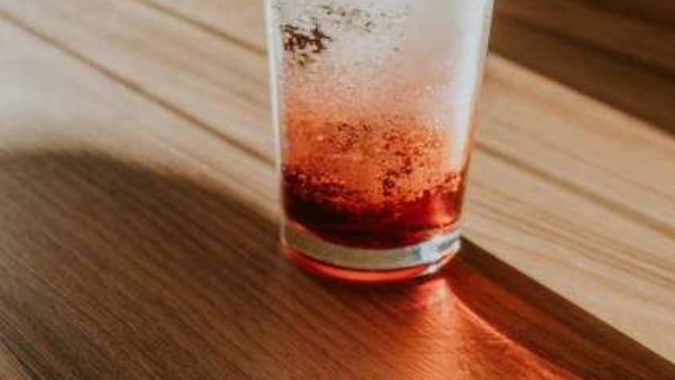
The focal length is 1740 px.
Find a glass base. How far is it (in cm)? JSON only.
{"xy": [369, 256], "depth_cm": 53.4}
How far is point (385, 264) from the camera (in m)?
0.536
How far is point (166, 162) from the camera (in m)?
0.609
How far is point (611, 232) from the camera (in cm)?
58.1
